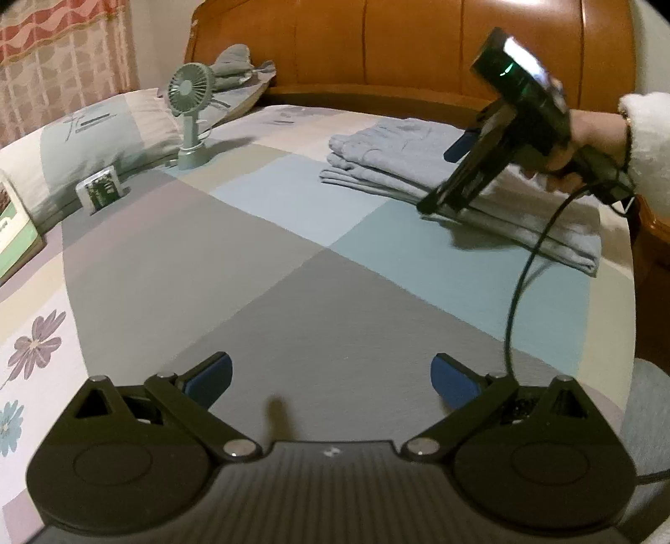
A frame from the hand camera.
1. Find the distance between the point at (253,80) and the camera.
Approx. 82.4cm
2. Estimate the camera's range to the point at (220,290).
Approx. 25.9cm
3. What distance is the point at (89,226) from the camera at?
Approx. 40.9cm
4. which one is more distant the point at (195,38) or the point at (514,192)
The point at (195,38)
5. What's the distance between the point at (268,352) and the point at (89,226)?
Approx. 44.7cm
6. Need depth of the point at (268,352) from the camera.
Approx. 20.8cm
